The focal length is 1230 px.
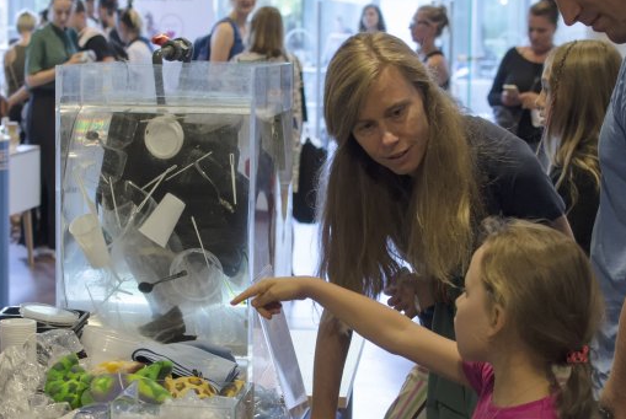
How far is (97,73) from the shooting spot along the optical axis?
234 cm

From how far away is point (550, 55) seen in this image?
10.9ft

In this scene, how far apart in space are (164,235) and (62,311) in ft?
0.77

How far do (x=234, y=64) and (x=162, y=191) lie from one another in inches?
10.7

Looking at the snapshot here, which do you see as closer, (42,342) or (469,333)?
(469,333)

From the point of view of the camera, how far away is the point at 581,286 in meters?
1.53

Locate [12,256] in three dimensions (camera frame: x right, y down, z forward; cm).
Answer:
(-198, 31, 800)

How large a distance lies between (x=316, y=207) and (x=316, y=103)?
10.5 m

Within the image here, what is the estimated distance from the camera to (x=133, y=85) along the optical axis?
7.68 feet

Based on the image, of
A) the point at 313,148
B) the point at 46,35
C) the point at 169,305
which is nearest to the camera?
the point at 169,305

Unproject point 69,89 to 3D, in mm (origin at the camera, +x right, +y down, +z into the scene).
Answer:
(-471, -234, 2359)

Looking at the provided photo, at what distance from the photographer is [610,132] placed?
160 centimetres

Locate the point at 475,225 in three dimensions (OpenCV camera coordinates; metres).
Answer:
(0.25, 0.03, 1.94)

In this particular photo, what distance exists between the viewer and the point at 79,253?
7.66 ft

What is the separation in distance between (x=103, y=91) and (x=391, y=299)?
713 millimetres

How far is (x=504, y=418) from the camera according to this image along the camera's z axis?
154 centimetres

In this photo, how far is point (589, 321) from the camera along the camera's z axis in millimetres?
1538

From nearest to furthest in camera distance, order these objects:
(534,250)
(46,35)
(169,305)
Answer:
(534,250) < (169,305) < (46,35)

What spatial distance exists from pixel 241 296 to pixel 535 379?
1.66 feet

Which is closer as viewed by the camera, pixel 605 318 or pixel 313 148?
pixel 605 318

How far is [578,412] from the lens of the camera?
1.50 meters

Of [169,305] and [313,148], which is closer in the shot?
[169,305]

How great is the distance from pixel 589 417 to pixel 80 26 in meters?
7.48
